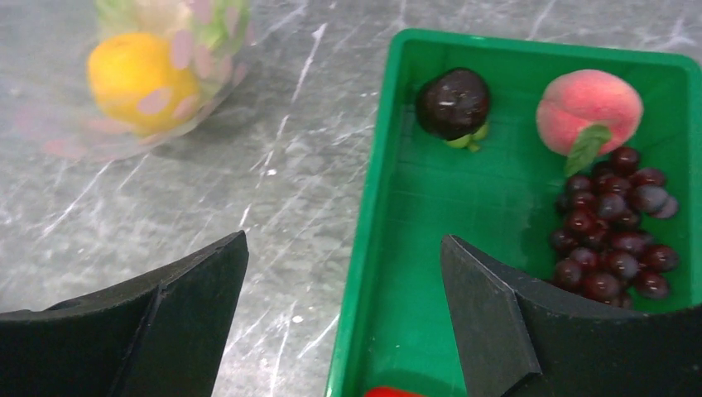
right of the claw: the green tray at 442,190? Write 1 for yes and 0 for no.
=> 1
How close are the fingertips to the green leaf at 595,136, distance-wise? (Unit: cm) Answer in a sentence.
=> Distance from the claw tips to the green leaf at 595,136 is estimated at 23.8 centimeters.
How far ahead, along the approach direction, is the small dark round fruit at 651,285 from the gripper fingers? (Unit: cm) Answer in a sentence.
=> To be level with the small dark round fruit at 651,285, the gripper must still advance 3.0 centimeters.
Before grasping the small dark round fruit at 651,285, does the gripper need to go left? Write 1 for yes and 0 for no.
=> 0
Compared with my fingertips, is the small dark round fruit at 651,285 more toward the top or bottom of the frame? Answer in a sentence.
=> The small dark round fruit at 651,285 is closer to the bottom edge than the fingertips.
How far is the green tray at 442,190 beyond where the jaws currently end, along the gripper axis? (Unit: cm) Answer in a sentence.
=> To be level with the green tray at 442,190, the gripper must still advance 13.9 centimeters.
